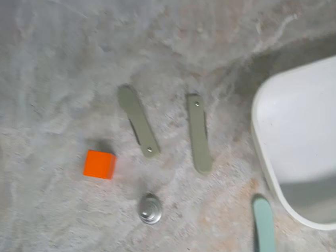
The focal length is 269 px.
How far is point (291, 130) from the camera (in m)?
0.351
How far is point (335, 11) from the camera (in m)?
0.391
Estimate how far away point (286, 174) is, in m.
0.341
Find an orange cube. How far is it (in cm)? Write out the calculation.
Pixel: (100, 163)
Edges: (85, 162), (114, 167)
Size in pixels = √((114 − 85)² + (167 − 162)²) = 29 px
Physical size ≈ 3.5 cm
Depth = focal length × physical size / size in pixels = 269 × 3.5 / 29 = 32.5 cm
